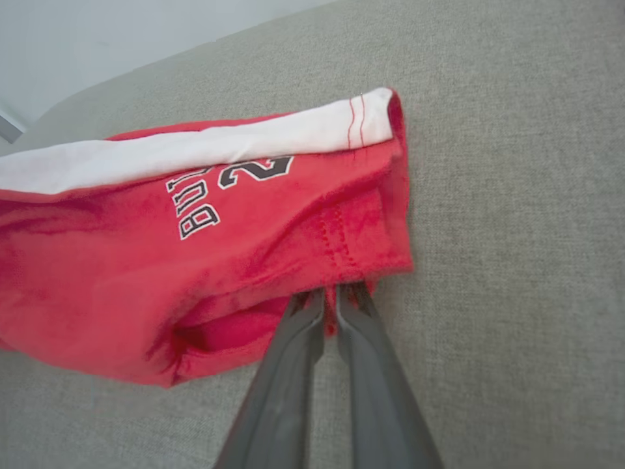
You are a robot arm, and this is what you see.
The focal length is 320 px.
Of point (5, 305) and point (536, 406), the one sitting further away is point (5, 305).
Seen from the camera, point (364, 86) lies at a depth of 0.17 m.
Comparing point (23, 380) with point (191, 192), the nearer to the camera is point (191, 192).
